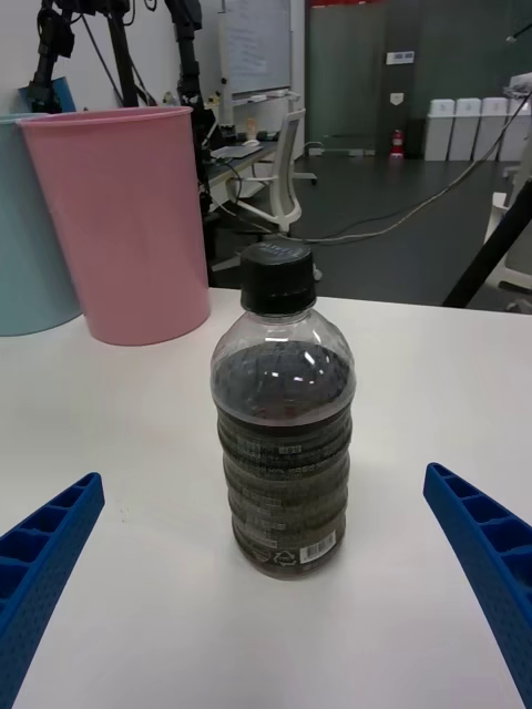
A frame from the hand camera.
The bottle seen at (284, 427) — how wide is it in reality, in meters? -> About 0.061m across.
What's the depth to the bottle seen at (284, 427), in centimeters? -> About 18.3cm.
